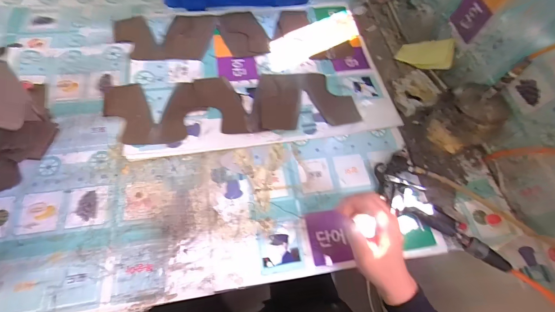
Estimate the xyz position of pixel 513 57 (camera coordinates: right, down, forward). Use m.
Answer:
(0.403, -0.169, 0.485)

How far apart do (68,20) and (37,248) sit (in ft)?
1.70

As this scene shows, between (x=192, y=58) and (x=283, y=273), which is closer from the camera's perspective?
(x=283, y=273)

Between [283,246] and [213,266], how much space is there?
0.11 meters

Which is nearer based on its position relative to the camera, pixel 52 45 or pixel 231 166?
pixel 231 166

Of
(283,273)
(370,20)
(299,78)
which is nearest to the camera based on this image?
(283,273)

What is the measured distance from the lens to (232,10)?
69.8 cm

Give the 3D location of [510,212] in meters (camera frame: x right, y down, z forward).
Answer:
(0.392, 0.096, 0.477)

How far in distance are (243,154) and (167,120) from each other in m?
0.16

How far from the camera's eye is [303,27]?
2.225 feet

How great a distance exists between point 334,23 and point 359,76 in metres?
0.17

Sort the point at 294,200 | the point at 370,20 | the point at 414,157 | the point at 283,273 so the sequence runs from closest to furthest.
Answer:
the point at 283,273 → the point at 294,200 → the point at 414,157 → the point at 370,20

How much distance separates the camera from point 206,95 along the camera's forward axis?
568mm

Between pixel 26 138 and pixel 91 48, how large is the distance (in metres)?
0.25

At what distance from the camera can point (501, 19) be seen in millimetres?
508

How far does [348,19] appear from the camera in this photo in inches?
27.22

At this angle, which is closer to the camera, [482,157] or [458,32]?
[482,157]

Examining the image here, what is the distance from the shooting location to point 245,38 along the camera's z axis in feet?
2.14

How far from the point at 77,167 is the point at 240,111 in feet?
0.99

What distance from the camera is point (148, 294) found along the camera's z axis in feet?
1.34

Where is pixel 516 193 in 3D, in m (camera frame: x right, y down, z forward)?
(0.407, 0.065, 0.483)

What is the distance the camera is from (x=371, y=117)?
56.8 cm

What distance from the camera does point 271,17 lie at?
2.278 ft
